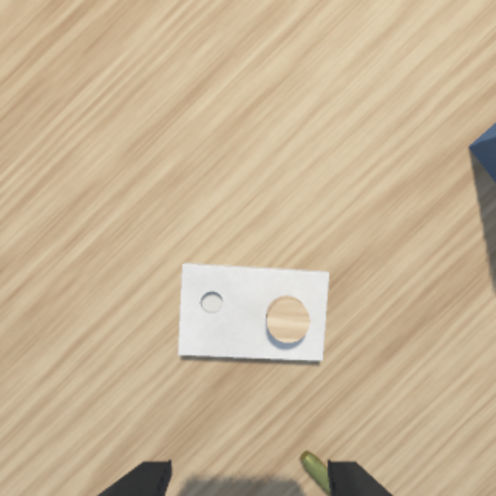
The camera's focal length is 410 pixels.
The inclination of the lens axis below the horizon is 87 degrees.
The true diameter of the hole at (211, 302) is 1.3 cm.
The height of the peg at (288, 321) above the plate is 1.5 cm.
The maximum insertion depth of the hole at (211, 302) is 0.6 cm.
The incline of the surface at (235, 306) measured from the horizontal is 0 degrees.
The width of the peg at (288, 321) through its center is 2.4 cm.
